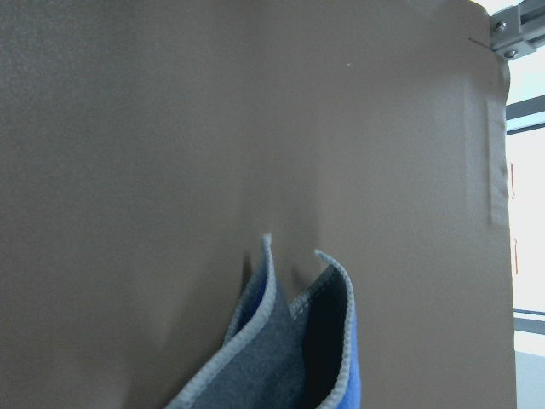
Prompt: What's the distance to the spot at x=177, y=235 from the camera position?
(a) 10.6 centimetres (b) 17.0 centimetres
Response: (b)

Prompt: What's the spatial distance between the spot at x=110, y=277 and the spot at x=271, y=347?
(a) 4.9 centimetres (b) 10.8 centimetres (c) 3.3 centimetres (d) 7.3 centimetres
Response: (d)

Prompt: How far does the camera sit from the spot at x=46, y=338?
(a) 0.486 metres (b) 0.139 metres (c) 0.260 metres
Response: (b)

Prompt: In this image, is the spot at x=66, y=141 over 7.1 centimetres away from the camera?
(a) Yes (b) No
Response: (a)

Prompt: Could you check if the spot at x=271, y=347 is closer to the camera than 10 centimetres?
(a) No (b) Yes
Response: (a)

